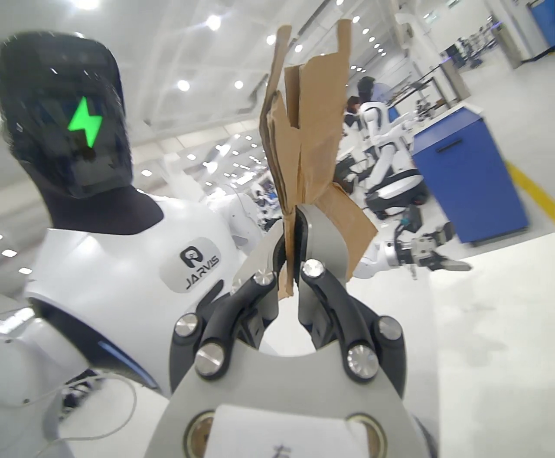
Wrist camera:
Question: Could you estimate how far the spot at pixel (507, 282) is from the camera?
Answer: approx. 0.510 metres

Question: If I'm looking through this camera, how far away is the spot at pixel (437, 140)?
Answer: approx. 1.254 metres

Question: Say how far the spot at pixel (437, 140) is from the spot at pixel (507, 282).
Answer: approx. 1.041 metres

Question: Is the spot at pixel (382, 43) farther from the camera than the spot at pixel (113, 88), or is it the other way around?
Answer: the spot at pixel (382, 43)

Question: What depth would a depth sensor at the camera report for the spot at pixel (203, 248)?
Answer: approx. 0.335 metres

